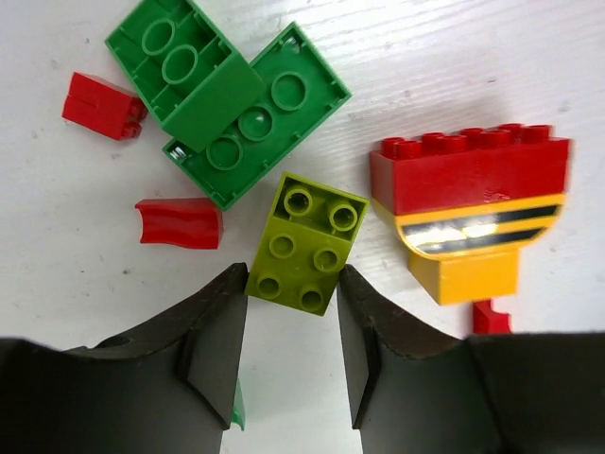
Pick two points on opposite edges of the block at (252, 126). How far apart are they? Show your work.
True size ≈ 6.2 cm
Edge pixels: (196, 182), (322, 59)
Size in the image = √((322 - 196)² + (182 - 59)²) = 176 px
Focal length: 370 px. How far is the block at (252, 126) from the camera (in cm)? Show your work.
Distance = focal length · true size / size in the image = 370 · 6.2 / 176 = 13.0 cm
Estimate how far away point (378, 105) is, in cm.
14.6
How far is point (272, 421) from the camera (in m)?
0.189
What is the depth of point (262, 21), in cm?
13.3
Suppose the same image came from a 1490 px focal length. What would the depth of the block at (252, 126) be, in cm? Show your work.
Distance = focal length · true size / size in the image = 1490 · 6.2 / 176 = 52.5 cm
